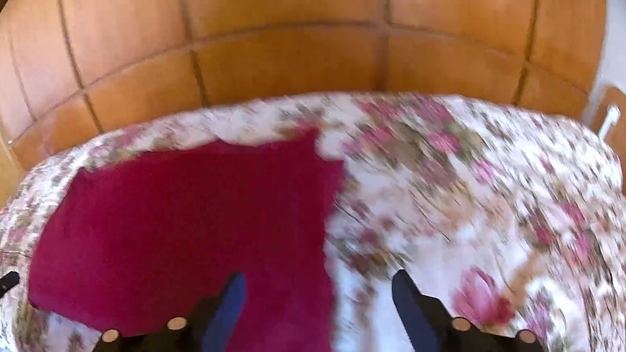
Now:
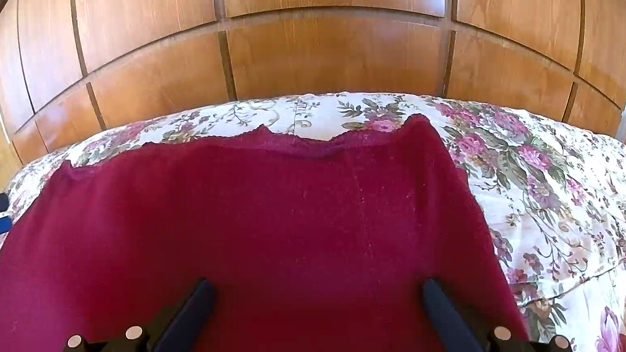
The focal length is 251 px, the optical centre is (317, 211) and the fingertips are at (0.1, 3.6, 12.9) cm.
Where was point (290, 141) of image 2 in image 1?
[234, 148]
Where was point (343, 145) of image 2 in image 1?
[258, 151]
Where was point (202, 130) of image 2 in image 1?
[181, 137]
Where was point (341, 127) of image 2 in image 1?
[272, 133]
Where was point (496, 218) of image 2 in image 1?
[369, 194]
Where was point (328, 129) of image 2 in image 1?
[264, 135]
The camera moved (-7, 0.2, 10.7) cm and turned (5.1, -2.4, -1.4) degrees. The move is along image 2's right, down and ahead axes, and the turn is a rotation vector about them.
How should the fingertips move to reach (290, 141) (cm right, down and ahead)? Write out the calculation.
Match in image 1: (234, 148)
Lens distortion: too large to triangulate
Depth ≈ 17.2 cm
Right of the camera ≈ -2.0 cm
Down from the camera ≈ -4.9 cm
From the fingertips = (right, down, depth) - fingertips = (-2.0, -4.9, 17.2) - (0.1, 3.6, 12.9) = (-2.1, -8.5, 4.3) cm
Would the fingertips close on that exact spot? no
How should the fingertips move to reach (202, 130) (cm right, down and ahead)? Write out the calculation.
Match in image 1: (181, 137)
Lens distortion: too large to triangulate
Depth ≈ 26.5 cm
Right of the camera ≈ -13.8 cm
Down from the camera ≈ -9.6 cm
From the fingertips = (right, down, depth) - fingertips = (-13.8, -9.6, 26.5) - (0.1, 3.6, 12.9) = (-13.9, -13.2, 13.6) cm
Would the fingertips close on that exact spot? no
